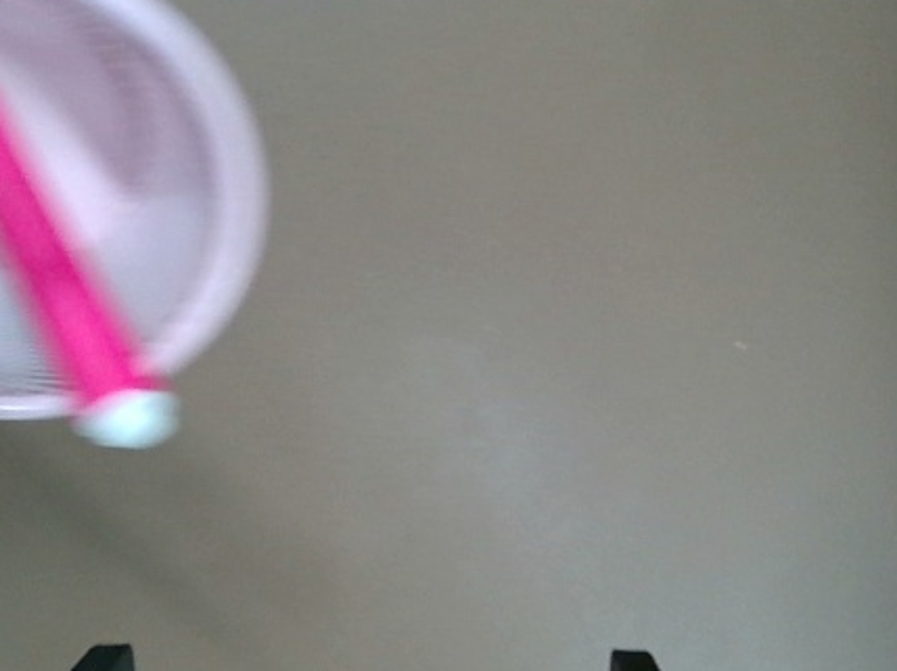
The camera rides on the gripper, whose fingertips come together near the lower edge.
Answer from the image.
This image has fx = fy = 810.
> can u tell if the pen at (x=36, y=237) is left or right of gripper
Left
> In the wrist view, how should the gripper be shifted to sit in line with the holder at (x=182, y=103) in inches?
Left by 2.1 in, then up by 4.9 in
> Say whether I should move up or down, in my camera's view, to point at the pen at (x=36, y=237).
Up
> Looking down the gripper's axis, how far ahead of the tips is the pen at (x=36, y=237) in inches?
1.4 in
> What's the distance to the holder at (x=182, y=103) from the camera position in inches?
8.3 in
